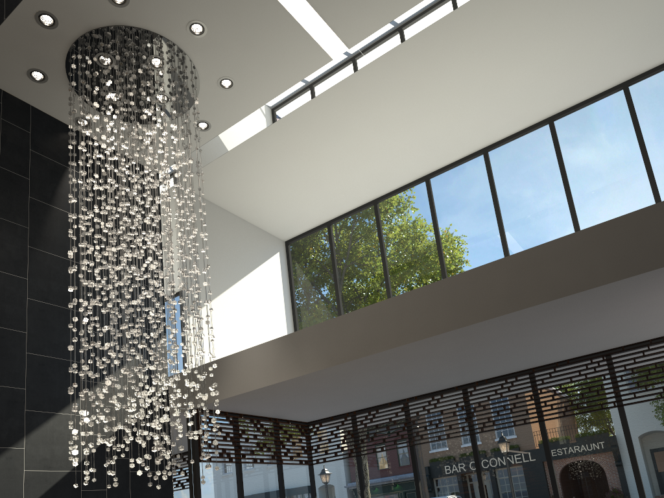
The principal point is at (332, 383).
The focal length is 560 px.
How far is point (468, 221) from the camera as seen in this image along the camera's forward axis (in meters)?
7.59

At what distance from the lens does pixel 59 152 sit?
614cm

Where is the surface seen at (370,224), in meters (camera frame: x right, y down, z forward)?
(0.59, -2.42, 8.51)

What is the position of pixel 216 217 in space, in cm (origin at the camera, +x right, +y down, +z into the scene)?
(-167, -240, 809)

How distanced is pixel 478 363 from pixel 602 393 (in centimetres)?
148

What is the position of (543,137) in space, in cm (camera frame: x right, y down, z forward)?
(270, -314, 716)

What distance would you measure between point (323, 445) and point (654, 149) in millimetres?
5652

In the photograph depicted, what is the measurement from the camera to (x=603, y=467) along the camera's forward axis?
6247 mm

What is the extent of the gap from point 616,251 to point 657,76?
3710 mm

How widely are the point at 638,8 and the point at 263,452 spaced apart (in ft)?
21.5

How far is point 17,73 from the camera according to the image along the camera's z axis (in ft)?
18.3

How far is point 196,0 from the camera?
16.5 ft

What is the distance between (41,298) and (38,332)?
0.37 metres

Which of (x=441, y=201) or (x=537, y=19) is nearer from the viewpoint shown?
(x=537, y=19)

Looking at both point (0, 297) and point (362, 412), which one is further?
point (362, 412)

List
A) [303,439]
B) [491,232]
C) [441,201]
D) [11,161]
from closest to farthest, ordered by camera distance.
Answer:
[11,161]
[491,232]
[441,201]
[303,439]

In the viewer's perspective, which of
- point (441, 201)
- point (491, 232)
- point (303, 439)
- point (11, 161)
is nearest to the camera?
point (11, 161)

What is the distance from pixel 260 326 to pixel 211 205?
1.86 meters

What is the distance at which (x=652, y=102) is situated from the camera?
6.48 m

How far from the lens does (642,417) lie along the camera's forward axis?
20.0 feet

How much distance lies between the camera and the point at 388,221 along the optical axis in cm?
834

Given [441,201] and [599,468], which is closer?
[599,468]

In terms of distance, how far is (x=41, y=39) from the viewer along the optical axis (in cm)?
523
